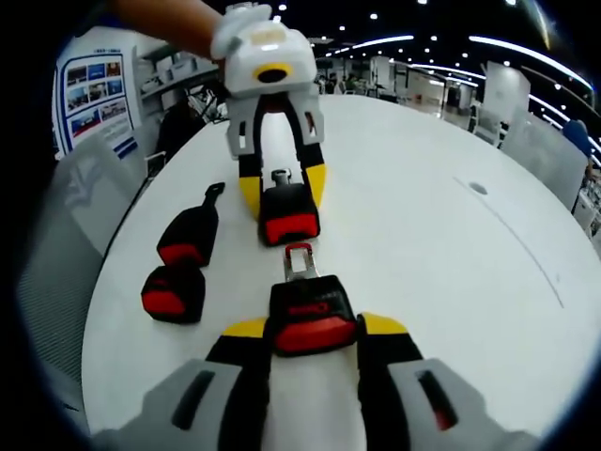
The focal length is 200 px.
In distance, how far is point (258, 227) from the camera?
0.198 m

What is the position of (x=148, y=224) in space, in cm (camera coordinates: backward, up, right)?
(-21.9, 0.9, -23.1)

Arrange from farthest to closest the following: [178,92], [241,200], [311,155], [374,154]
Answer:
1. [178,92]
2. [374,154]
3. [241,200]
4. [311,155]

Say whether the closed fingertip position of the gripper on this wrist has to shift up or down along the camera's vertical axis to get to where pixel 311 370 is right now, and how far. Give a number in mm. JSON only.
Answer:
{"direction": "down", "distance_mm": 25}

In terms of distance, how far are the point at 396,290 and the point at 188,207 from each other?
26.7 cm

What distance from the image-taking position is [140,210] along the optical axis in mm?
250

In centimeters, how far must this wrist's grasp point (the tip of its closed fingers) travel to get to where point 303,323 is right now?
2.9

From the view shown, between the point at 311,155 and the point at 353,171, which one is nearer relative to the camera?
the point at 311,155

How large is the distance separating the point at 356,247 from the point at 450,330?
10.9cm

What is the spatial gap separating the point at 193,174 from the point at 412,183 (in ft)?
1.227

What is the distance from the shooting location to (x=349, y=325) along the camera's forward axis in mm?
99

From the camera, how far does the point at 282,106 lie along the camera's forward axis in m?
0.174

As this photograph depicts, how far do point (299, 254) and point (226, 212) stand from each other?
0.114 meters

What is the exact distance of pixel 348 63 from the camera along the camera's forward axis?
4.549 meters

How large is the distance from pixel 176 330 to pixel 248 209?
15.3 cm

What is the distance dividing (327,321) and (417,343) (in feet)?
0.230

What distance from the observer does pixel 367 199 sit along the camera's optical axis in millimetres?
223

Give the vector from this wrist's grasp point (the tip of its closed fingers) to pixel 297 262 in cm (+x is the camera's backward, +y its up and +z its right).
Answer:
(-3.2, 3.6, -1.3)

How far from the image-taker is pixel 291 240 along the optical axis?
0.173 meters

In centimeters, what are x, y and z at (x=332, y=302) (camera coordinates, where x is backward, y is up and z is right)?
(-10.9, -4.1, 1.4)

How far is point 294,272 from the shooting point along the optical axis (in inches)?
5.89

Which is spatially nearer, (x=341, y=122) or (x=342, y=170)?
(x=342, y=170)

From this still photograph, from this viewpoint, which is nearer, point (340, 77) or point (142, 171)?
point (142, 171)

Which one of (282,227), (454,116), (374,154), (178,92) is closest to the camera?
(282,227)

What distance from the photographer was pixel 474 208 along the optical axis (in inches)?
8.13

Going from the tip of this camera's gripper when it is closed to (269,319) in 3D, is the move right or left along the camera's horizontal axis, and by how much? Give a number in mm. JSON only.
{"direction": "left", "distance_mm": 26}

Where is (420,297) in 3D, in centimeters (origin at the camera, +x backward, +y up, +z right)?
(-13.0, -5.2, 8.7)
